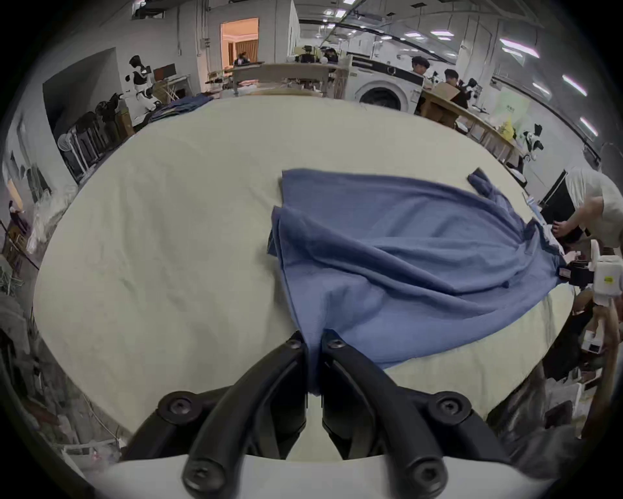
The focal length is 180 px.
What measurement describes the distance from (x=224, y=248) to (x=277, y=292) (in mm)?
77

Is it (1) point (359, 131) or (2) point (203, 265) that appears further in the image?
(1) point (359, 131)

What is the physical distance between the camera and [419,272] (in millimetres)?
172

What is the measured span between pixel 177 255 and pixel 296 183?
0.179 metres

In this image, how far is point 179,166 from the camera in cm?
26.6

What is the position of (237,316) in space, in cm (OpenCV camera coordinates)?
(-6.7, 5.9, 15.0)

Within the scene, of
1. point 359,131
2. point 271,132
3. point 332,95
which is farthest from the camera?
point 332,95

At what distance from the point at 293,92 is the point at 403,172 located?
5.477 feet

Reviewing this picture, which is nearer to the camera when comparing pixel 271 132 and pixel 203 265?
pixel 203 265

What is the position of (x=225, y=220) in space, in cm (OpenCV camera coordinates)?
(-10.4, -3.6, 20.5)

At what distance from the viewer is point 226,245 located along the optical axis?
7.37 inches

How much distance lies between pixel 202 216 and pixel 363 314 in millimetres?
216

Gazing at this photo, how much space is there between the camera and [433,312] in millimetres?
162

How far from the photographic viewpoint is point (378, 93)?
992 millimetres

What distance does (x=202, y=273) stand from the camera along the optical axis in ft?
0.551

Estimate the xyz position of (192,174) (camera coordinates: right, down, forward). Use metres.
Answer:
(-0.199, -0.126, 0.253)

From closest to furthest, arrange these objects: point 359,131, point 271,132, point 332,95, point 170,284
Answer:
point 170,284
point 271,132
point 359,131
point 332,95

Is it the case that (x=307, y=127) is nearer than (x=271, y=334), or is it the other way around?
(x=271, y=334)

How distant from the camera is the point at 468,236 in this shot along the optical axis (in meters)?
0.220

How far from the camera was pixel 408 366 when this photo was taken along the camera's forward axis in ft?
0.462

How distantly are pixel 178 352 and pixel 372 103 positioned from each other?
64.57 inches

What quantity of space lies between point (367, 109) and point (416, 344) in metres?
0.848

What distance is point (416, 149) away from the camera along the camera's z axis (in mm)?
396
